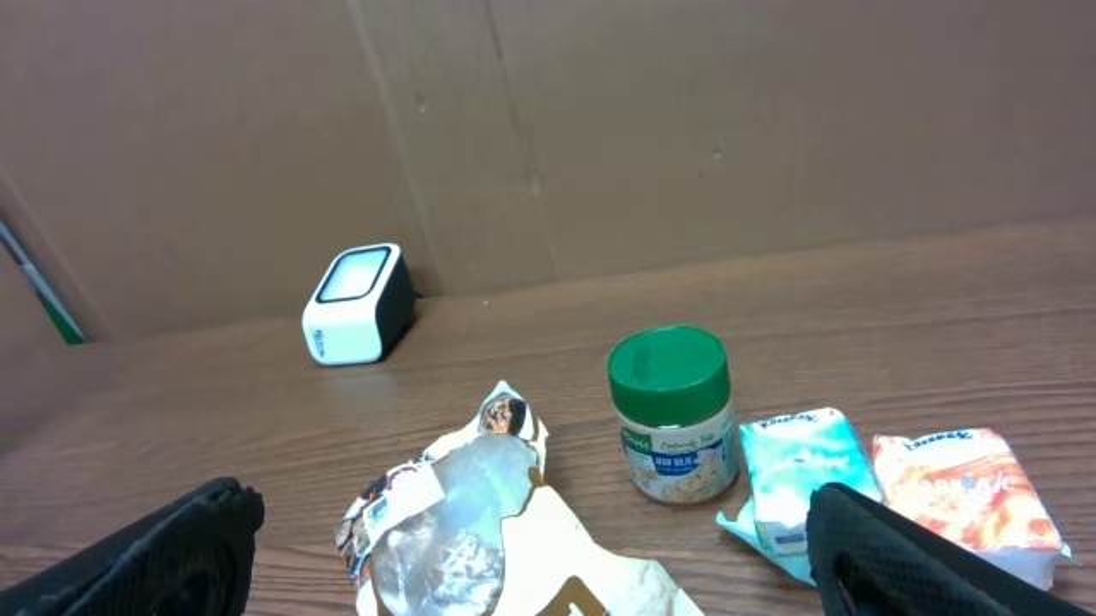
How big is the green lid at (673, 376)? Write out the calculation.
True size ≈ 6.2 cm
Opposite edges: (610, 376), (728, 376)
Size in pixels = 728 - 610 = 118 px
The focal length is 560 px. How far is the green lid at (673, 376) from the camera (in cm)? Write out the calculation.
Distance from the camera = focal length · true size / size in pixels = 560 · 6.2 / 118 = 29.4 cm
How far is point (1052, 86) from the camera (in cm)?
47.8
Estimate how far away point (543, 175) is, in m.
0.607
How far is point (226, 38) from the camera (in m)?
0.612
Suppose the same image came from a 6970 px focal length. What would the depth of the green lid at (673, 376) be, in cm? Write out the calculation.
Distance from the camera = focal length · true size / size in pixels = 6970 · 6.2 / 118 = 366.2 cm
